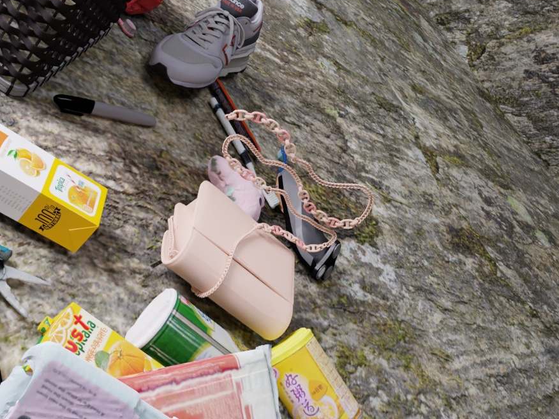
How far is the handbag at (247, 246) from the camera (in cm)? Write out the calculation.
Opposite edges: (295, 146), (192, 292)
Actual size ~ 18.3 cm
Size in the image = sqrt((295 - 192)**2 + (292 - 146)**2) = 179 px
Focal length ~ 590 px
Depth = focal length * actual size / size in the image = 590 * 18.3 / 179 = 60.3 cm
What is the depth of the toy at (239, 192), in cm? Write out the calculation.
Opposite edges: (208, 162), (261, 209)
Actual size ~ 8.9 cm
Size in the image = sqrt((261 - 208)**2 + (209 - 162)**2) = 71 px
Depth = focal length * actual size / size in the image = 590 * 8.9 / 71 = 74.0 cm
